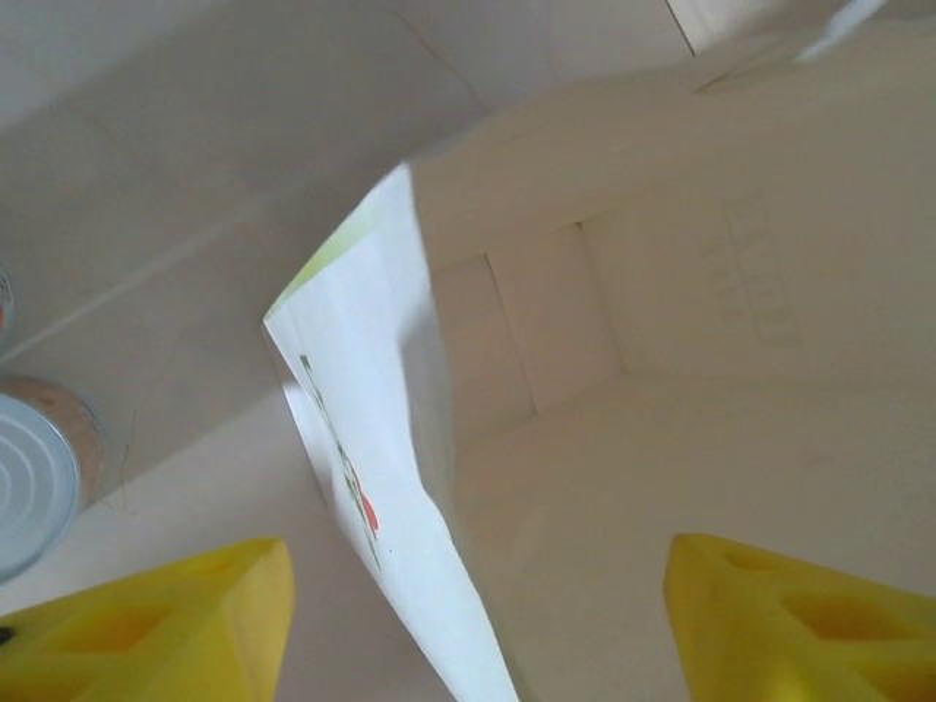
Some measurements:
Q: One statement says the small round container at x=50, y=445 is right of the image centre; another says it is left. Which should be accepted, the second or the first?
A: The second
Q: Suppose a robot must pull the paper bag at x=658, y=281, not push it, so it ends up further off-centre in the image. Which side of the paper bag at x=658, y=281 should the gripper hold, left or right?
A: Right
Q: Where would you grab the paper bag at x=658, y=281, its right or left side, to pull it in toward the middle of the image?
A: Left
